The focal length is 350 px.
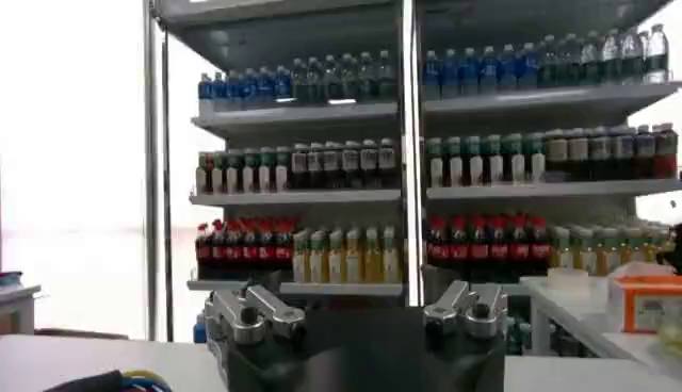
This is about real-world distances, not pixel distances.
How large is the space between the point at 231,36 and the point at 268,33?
0.529 ft

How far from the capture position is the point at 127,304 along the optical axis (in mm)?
2291

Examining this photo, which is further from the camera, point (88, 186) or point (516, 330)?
point (88, 186)

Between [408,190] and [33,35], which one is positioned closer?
[408,190]

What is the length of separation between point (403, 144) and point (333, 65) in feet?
1.718

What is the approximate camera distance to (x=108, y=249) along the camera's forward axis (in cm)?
231.9

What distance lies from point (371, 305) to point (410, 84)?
2.985ft

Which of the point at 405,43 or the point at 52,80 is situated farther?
the point at 52,80

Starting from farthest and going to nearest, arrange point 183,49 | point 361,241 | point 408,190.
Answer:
point 183,49 → point 361,241 → point 408,190

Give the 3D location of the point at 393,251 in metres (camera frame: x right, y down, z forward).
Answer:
(0.187, 0.188, 1.358)

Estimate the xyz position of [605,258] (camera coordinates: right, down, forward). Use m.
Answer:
(0.913, 0.194, 1.222)

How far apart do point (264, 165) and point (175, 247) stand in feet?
3.683

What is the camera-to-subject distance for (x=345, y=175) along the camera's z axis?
4.755 feet

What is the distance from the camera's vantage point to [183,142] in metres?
2.212

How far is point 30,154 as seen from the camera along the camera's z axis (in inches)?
95.52

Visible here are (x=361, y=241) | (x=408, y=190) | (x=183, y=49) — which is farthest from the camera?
(x=183, y=49)

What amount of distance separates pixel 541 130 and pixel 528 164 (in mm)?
336

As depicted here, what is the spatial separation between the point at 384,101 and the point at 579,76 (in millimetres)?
741

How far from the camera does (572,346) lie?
1231 millimetres

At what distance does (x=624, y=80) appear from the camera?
1300mm

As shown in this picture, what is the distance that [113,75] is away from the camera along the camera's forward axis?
2.301m

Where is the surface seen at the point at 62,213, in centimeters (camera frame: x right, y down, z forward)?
(-192.9, 7.3, 238.3)

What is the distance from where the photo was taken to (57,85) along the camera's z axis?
2382 mm
